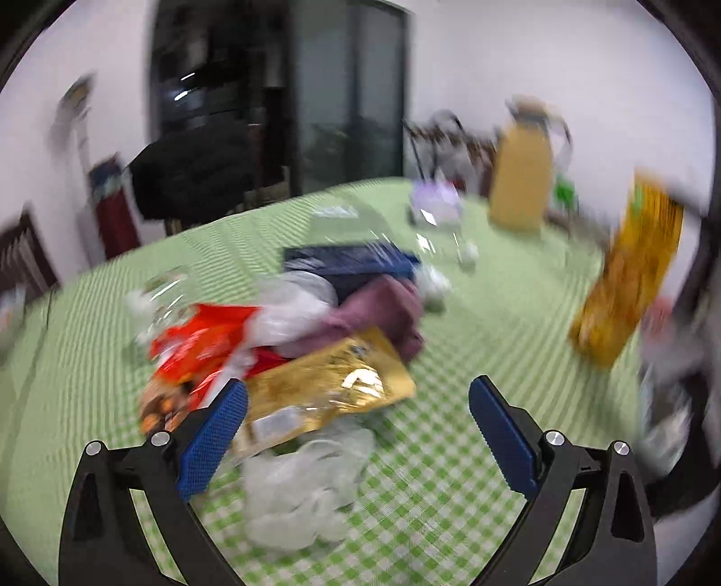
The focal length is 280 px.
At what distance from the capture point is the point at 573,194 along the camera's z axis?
5.503 ft

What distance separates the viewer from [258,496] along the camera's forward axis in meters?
0.121

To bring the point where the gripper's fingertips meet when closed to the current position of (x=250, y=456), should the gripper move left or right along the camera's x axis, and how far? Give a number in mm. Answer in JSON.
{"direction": "left", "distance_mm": 67}

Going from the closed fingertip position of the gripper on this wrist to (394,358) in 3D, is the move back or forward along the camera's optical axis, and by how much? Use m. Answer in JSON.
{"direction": "forward", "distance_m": 0.063}

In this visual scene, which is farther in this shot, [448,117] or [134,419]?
[448,117]

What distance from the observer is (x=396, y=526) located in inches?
5.30

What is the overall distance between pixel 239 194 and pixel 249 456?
997 mm

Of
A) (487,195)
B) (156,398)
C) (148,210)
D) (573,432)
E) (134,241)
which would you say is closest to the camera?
(156,398)

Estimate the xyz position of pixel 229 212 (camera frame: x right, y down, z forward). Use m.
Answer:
(-0.509, -0.359, 0.973)

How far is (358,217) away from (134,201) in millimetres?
1027

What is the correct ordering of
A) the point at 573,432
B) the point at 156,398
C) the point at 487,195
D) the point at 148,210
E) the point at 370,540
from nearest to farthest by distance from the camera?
1. the point at 370,540
2. the point at 156,398
3. the point at 573,432
4. the point at 148,210
5. the point at 487,195

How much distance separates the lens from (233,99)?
242.3 centimetres

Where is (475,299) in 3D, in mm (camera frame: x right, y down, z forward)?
(149, -4, 331)

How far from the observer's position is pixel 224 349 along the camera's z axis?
0.591 feet

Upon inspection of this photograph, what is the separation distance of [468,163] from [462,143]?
0.353m

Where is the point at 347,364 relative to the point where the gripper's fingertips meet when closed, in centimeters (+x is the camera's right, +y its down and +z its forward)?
(-0.7, 0.9, 6.5)

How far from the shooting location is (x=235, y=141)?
847mm

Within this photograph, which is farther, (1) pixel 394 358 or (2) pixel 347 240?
(2) pixel 347 240

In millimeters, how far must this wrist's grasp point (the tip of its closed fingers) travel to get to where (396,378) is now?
63

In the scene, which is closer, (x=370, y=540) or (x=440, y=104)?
(x=370, y=540)

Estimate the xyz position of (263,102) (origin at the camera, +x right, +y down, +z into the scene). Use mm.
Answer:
(-1090, -2321, 2447)

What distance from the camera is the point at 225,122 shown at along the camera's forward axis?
32.36 inches

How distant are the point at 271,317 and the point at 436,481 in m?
0.175

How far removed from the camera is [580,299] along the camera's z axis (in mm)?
336

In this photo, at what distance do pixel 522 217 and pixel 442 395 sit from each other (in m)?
0.497

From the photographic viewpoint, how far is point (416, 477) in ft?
0.537

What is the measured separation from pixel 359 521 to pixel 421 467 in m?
0.059
